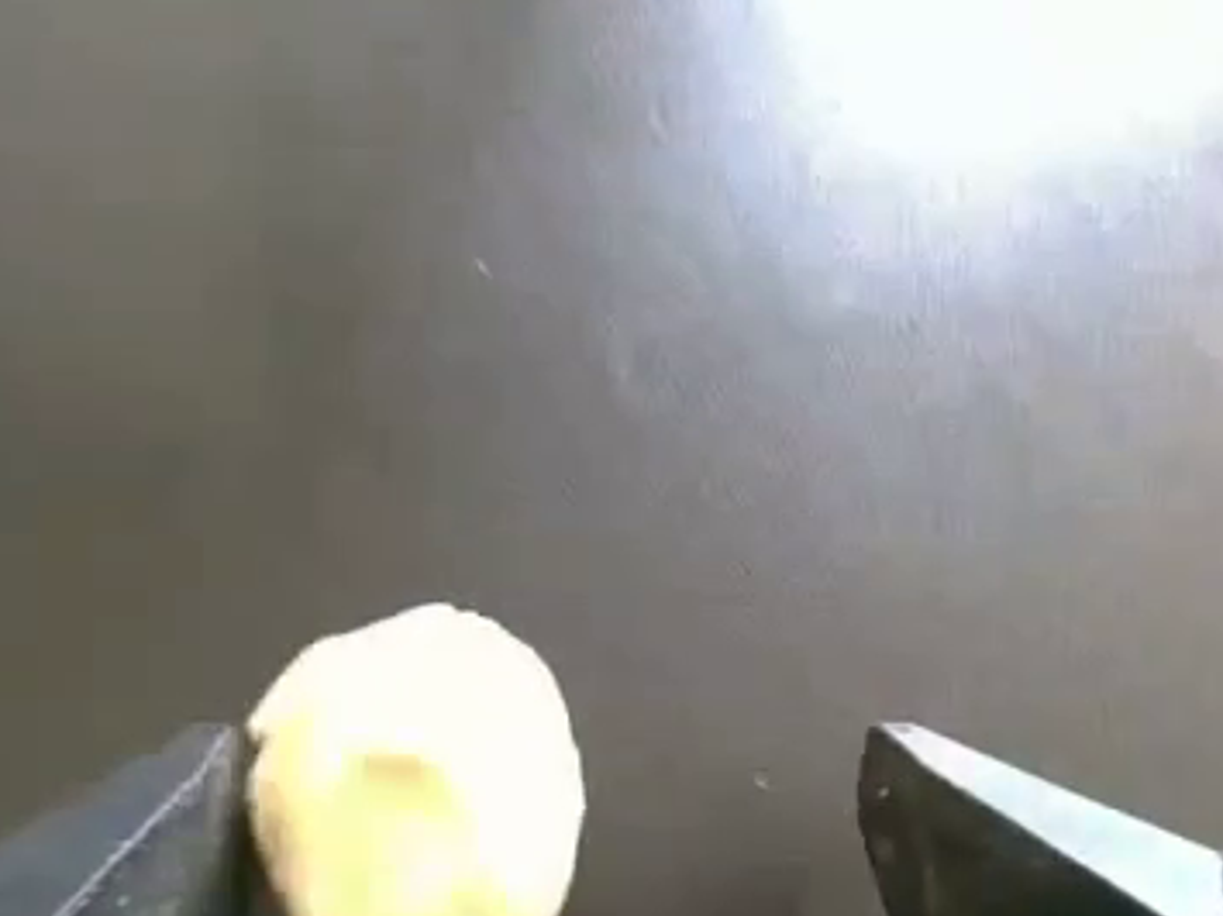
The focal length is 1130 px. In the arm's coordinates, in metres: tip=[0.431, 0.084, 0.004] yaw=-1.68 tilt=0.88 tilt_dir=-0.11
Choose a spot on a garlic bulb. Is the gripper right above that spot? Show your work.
Garlic bulb: pixel (415, 786)
Going straight down, the gripper lands at: (582, 812)
Gap right in the picture: about -0.016 m
Gap up in the picture: about 0.000 m
Picture right, in the arm's axes = (cos(yaw), sin(yaw)) = (cos(-1.68), sin(-1.68)) = (-0.109, -0.994)
Picture up, in the arm's axes = (-sin(yaw), cos(yaw)) = (0.994, -0.109)
Move = gap right * picture right + gap up * picture up = -0.016 * (-0.109, -0.994) + 0.000 * (0.994, -0.109) = (0.002, 0.016) m
New position = tip + move = (0.431, 0.084) + (0.002, 0.016) = (0.433, 0.100) m
Distance to move = sqrt(0.002^2 + 0.016^2) = 0.016 m
Lined up (within 0.02 m)? 0.016 < 0.02, so yes
